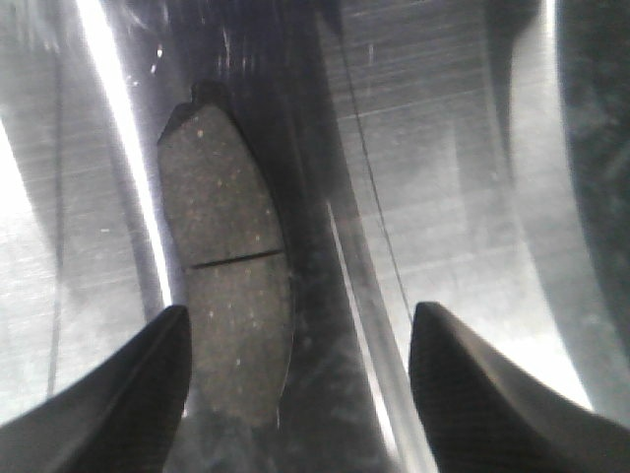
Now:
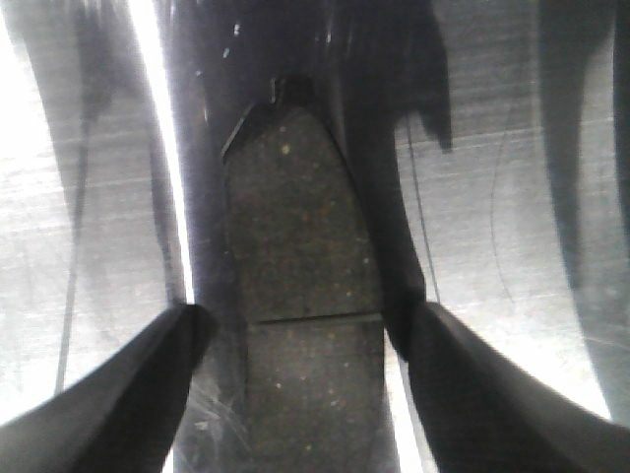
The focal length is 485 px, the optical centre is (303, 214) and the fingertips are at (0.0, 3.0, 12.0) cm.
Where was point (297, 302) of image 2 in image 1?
[220, 247]
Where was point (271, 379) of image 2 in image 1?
[205, 310]
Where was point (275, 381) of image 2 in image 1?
[208, 311]
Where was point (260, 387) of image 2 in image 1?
[197, 317]
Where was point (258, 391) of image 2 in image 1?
[196, 320]
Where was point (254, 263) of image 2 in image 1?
[184, 221]
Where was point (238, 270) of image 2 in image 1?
[173, 227]
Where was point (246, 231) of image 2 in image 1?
[176, 196]
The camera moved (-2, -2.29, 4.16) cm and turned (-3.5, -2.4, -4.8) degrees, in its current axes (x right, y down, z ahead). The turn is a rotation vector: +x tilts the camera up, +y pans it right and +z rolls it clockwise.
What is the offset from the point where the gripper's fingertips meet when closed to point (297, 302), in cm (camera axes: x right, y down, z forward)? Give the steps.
In image 1: (220, 247)
Lens distortion: small
With the camera's turn undone = (220, 247) rotated by (3.5, 2.4, 4.8) degrees = (240, 211)
Parallax in y = 211 − 302 = -91 px
Pixels from centre = 211 − 214 = -3 px
Depth = (focal length × move down − pixels from centre × move ahead) / parallax = (485 × (-2.29) − (-3) × 4.16) / (-91) = (-1110.65 − (-12.48)) / (-91) = -1098.17 / (-91) = 12.1 cm
Right of the camera = (x − centre x) × depth / focal length = (297 − 303) × 12.1 / 485 = -0.1 cm
Down from the camera = (y − centre y) × depth / focal length = (302 − 214) × 12.1 / 485 = 2.2 cm
From the fingertips = (right, down, depth) − fingertips = (-0.1, 2.2, 12.1) − (0.0, 3.0, 12.0) = (-0.1, -0.8, 0.1) cm
Between the fingers? yes
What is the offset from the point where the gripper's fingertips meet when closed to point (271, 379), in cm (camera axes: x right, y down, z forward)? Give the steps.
In image 1: (205, 310)
Lens distortion: small
With the camera's turn undone = (205, 310) rotated by (3.5, 2.4, 4.8) degrees = (220, 271)
Parallax in y = 271 − 379 = -108 px
Pixels from centre = 271 − 214 = 57 px
Depth = (focal length × move down − pixels from centre × move ahead) / parallax = (485 × (-2.29) − 57 × 4.16) / (-108) = (-1110.65 − 237.12) / (-108) = -1347.77 / (-108) = 12.5 cm
Right of the camera = (x − centre x) × depth / focal length = (271 − 303) × 12.5 / 485 = -0.8 cm
Down from the camera = (y − centre y) × depth / focal length = (379 − 214) × 12.5 / 485 = 4.3 cm
From the fingertips = (right, down, depth) − fingertips = (-0.8, 4.3, 12.5) − (0.0, 3.0, 12.0) = (-0.8, 1.3, 0.5) cm
Between the fingers? maybe
